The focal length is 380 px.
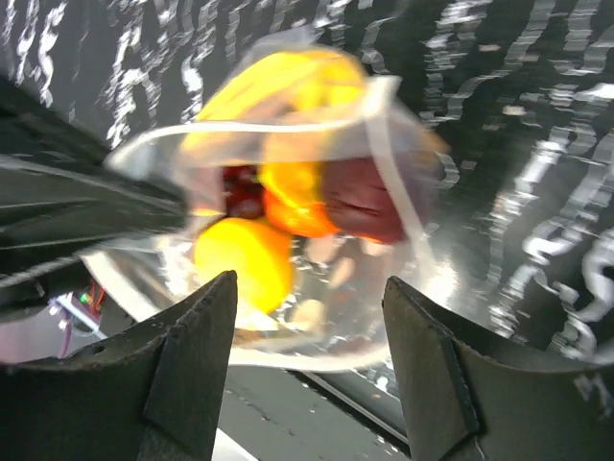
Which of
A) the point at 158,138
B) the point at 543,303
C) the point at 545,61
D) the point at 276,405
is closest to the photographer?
the point at 158,138

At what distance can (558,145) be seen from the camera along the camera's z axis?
26.1 cm

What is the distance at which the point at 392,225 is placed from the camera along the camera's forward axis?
0.197 m

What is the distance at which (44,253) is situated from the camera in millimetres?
141

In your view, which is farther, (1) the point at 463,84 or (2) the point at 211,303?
(1) the point at 463,84

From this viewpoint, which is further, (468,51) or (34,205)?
(468,51)

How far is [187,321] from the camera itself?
0.321 ft

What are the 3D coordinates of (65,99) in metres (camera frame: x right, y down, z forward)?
(-0.295, -0.163, 0.447)

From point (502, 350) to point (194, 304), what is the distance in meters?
0.083

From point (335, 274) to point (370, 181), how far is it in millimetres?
142

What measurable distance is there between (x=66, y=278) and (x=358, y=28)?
0.401m

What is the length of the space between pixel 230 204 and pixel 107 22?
0.283 meters

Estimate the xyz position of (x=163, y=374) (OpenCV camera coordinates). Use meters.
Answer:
(-0.032, 0.030, 0.080)

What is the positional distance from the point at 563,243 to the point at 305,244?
0.643 ft

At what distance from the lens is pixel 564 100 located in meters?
0.255

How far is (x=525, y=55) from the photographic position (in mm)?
260

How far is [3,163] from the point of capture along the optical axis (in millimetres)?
108

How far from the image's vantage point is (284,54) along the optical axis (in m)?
0.263

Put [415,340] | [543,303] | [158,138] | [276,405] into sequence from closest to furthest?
[415,340], [158,138], [543,303], [276,405]

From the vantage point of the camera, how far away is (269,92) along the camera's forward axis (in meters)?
0.252

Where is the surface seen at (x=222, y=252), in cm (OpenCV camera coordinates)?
(-6.4, 1.3, 27.1)

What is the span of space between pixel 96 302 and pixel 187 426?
44.6 centimetres
